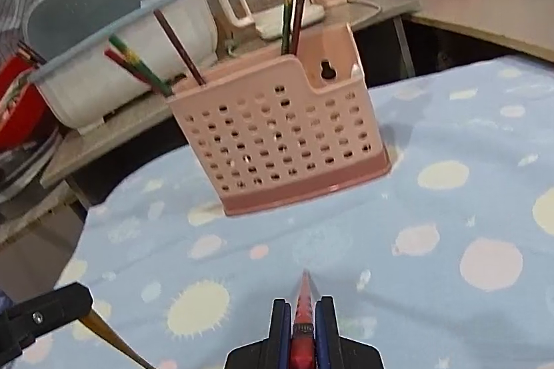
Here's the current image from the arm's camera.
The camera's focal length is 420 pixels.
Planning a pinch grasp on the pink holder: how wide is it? 7.0 inches.
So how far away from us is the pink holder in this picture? 14.9 inches.
